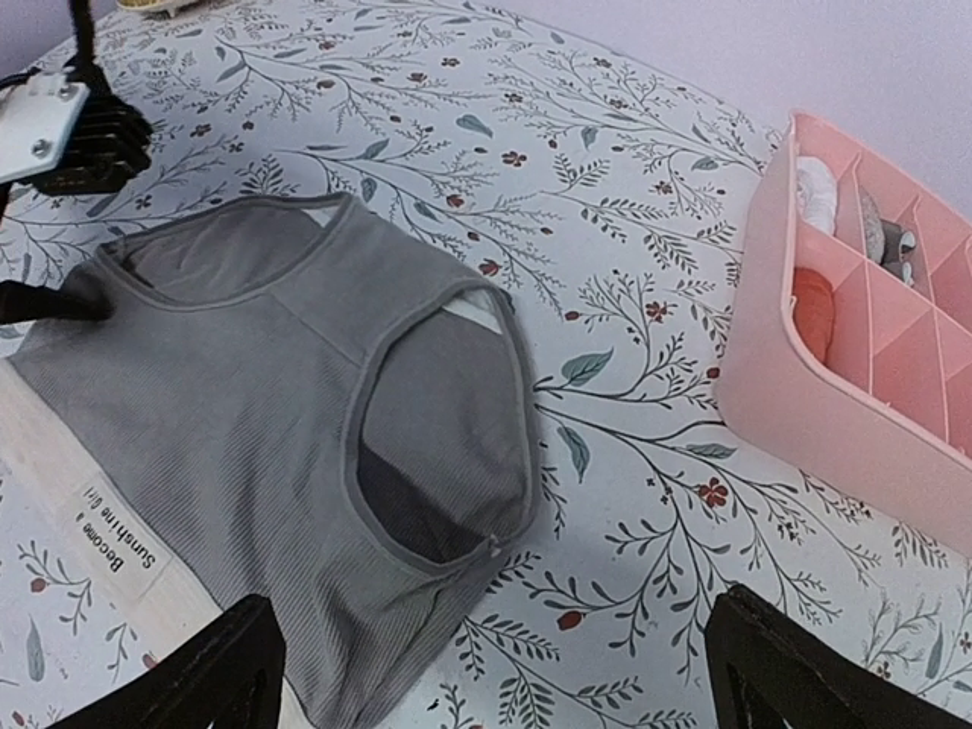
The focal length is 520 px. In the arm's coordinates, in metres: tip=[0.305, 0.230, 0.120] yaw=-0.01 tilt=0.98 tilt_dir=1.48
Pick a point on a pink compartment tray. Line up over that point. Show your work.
Pink compartment tray: at (875, 421)
Where the gripper would land: (463, 631)
Error right in the image ≈ 0.167 m
Error up in the image ≈ 0.061 m
Image right, in the arm's axes = (cos(yaw), sin(yaw)) = (cos(-0.01), sin(-0.01)) = (1.000, -0.010)
Image up, in the arm's axes = (-sin(yaw), cos(yaw)) = (0.010, 1.000)
Move = error right × image right + error up × image up = 0.167 × (1.000, -0.010) + 0.061 × (0.010, 1.000) = (0.168, 0.059) m
Target = tip + move = (0.305, 0.230) + (0.168, 0.059) = (0.473, 0.289) m
Length of the move = √(0.168² + 0.059²) = 0.178 m
Already lined up (within 0.02 m)? 0.178 ≥ 0.02, so no
